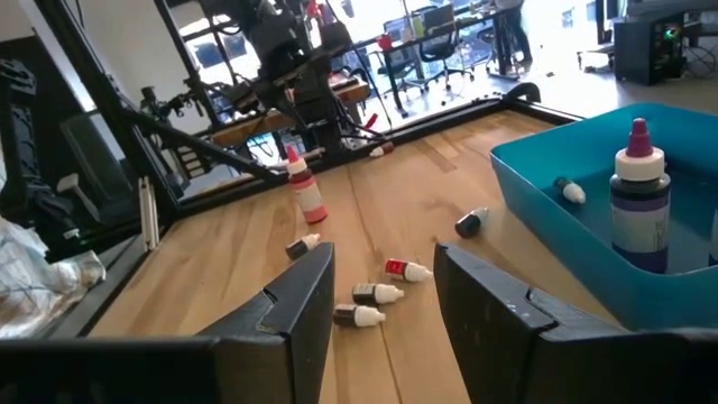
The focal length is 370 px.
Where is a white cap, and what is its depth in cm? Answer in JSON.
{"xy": [367, 315], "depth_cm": 31.7}
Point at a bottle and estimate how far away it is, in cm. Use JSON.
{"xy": [642, 180], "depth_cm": 24.6}
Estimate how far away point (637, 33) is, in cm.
308.1
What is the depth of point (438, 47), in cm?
462.8
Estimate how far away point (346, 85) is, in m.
1.79
